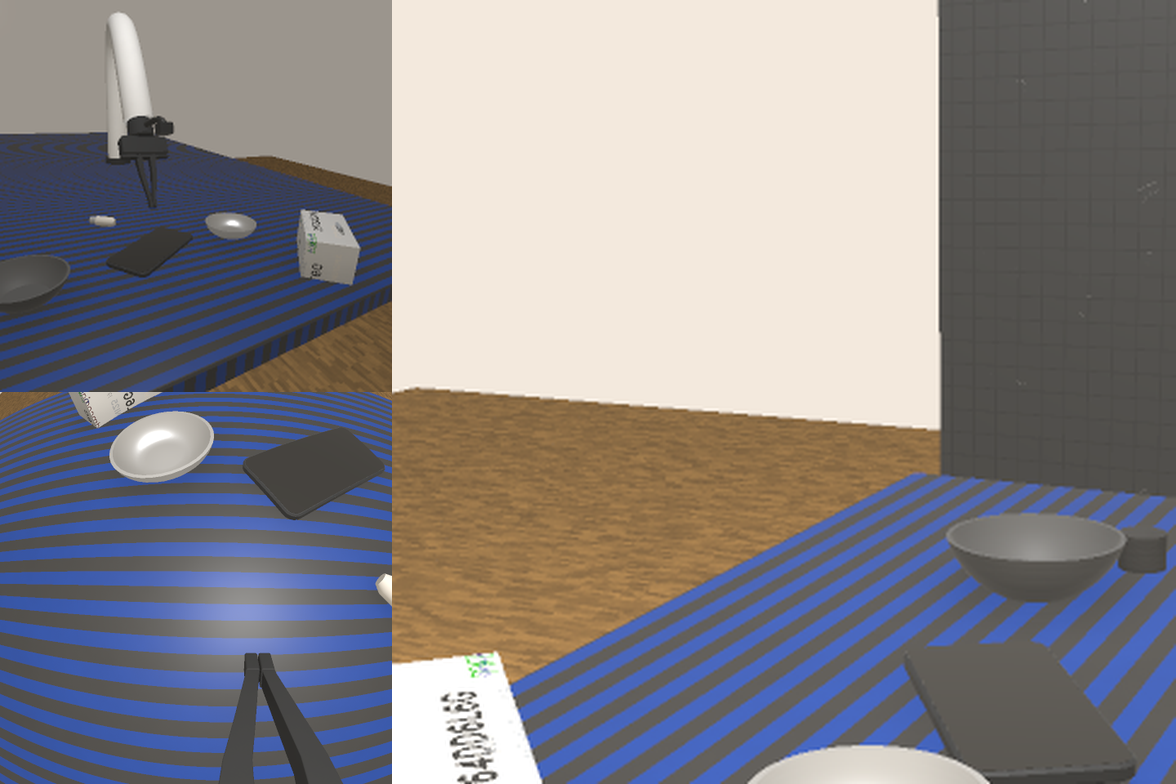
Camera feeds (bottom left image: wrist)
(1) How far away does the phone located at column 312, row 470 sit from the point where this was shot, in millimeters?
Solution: ~177 millimeters
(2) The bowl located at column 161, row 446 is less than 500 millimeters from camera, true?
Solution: Yes
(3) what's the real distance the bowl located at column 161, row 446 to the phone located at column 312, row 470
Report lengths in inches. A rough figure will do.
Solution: ~6 inches
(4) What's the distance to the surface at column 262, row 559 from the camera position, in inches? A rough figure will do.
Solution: ~7 inches
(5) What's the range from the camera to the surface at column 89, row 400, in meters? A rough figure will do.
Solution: ~0.19 meters
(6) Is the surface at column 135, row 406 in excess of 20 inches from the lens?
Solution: No
